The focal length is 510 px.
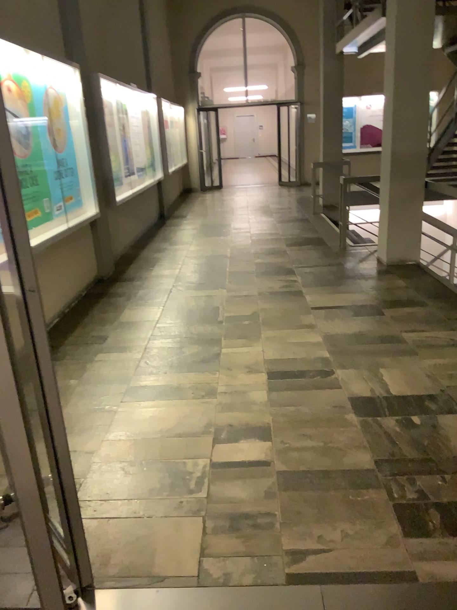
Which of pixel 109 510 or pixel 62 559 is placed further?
pixel 109 510

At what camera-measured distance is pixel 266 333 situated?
12.8 feet

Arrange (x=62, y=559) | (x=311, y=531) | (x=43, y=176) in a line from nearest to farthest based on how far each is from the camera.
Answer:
(x=62, y=559), (x=311, y=531), (x=43, y=176)

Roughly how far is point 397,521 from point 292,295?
2.90 m

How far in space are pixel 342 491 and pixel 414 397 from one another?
3.13ft

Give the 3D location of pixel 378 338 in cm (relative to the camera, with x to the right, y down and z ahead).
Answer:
(110, 29, 370)

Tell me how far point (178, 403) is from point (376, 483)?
123 centimetres

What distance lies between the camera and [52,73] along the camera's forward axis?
4.38 metres

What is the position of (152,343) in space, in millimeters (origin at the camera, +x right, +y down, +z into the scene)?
(-574, 342, 3863)

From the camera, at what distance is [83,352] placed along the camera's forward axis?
150 inches

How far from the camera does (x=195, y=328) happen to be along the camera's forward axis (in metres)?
4.09

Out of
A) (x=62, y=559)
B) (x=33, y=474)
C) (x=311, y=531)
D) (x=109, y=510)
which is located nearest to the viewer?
(x=33, y=474)

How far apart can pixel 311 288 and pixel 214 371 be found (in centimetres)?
188

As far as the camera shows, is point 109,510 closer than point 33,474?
No

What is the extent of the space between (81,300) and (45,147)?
57.8 inches

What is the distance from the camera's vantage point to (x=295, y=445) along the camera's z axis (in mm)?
2492

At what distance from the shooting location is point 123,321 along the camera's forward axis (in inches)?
173

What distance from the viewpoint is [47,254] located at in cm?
427

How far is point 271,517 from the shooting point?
203 centimetres

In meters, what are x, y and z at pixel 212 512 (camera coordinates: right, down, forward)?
(-0.06, 0.88, 2.07)

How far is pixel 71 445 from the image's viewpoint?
261 cm

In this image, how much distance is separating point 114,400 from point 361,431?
4.73 ft

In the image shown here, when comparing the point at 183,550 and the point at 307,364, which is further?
the point at 307,364
